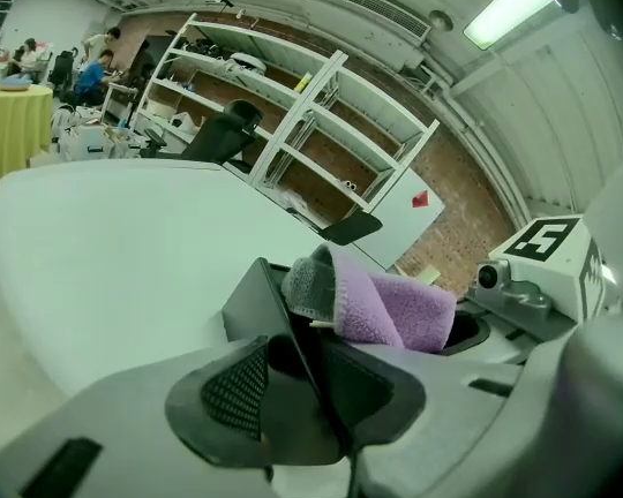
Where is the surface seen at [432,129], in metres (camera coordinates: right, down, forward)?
(1.070, -1.033, 1.205)

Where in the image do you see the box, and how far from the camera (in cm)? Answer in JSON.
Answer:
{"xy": [264, 303], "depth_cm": 11.7}

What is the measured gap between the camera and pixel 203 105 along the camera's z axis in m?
1.739

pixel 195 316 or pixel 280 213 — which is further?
pixel 280 213

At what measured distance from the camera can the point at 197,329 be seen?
0.463 ft

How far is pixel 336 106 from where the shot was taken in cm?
171.6

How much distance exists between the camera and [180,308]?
0.473ft

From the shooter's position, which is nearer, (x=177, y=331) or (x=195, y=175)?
(x=177, y=331)

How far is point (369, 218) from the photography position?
3.635 feet

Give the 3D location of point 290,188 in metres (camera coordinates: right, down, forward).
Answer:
(-0.257, -0.755, 2.091)

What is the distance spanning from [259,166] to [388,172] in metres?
1.238

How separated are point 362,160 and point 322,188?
22.62 inches

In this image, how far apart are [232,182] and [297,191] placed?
5.529ft

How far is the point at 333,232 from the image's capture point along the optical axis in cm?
120.1

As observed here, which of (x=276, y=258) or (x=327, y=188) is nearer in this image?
(x=276, y=258)

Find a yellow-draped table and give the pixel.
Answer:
[6, 127]

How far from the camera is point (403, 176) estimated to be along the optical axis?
139.6cm

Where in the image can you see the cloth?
(392, 311)

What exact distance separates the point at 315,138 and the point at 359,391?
7.432 ft

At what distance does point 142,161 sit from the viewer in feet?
0.841
